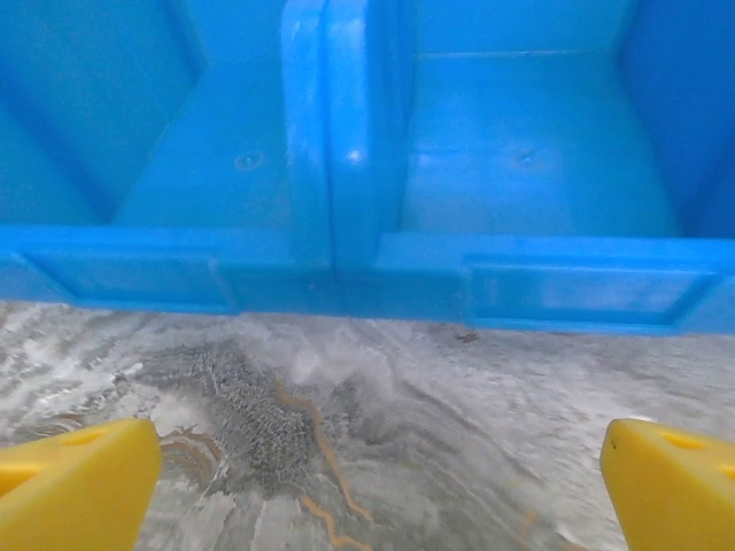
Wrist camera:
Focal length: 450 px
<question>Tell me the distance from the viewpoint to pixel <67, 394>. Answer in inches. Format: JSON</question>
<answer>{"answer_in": 7.2}</answer>
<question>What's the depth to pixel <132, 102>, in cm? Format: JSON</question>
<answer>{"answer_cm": 25.2}</answer>
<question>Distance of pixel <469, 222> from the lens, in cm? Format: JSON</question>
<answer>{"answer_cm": 21.7}</answer>
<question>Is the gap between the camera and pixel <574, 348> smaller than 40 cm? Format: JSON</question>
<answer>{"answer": true}</answer>
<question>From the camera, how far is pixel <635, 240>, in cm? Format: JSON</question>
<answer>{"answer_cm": 13.2}</answer>
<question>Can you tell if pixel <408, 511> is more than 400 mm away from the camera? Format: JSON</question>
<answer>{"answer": false}</answer>
